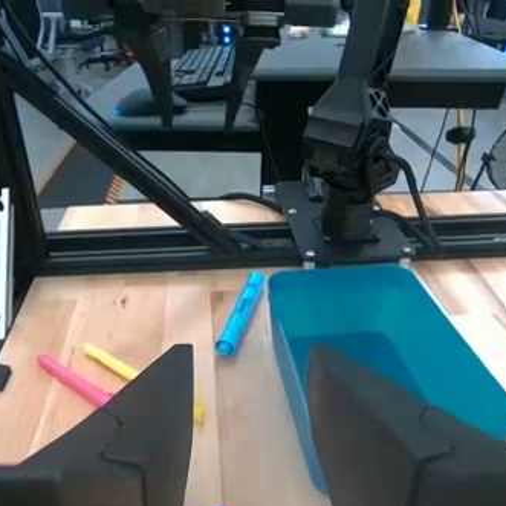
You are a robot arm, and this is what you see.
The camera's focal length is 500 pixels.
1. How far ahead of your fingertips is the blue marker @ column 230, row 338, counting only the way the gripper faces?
0.299 metres
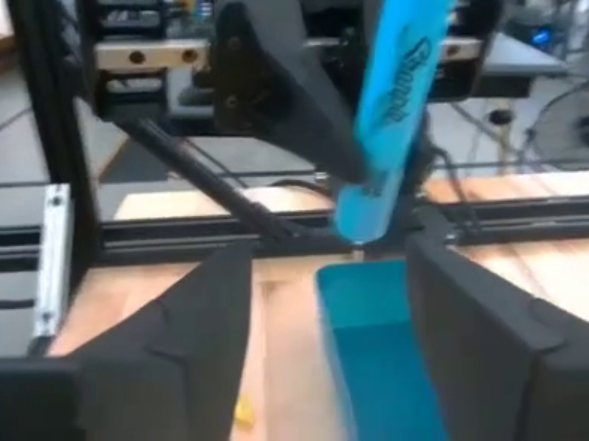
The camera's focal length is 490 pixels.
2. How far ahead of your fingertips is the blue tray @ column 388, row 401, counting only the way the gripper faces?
0.199 metres
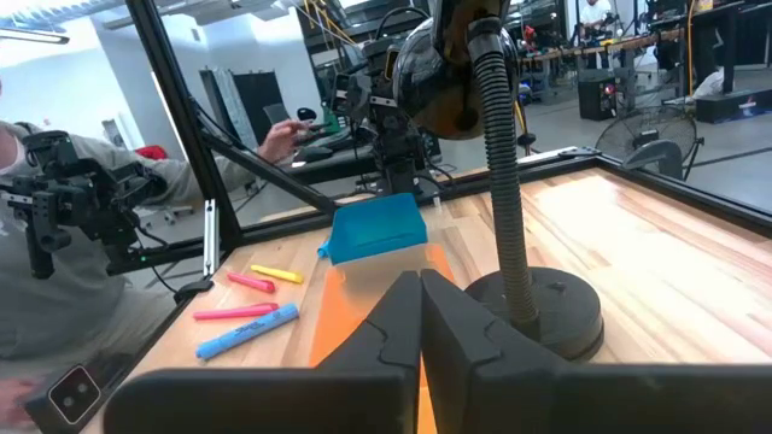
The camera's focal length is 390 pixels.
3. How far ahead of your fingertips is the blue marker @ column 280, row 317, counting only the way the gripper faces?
0.304 metres
